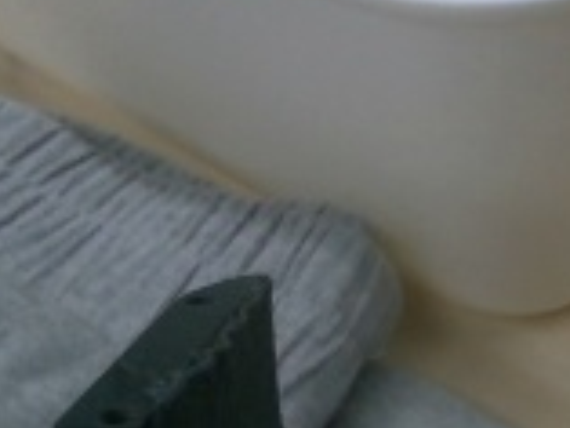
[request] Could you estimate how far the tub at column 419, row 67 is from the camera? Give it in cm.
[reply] 13.8
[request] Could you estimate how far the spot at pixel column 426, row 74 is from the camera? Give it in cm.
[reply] 13.8
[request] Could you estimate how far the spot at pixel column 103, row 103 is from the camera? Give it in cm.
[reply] 28.8
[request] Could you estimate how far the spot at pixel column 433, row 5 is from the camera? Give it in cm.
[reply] 12.4
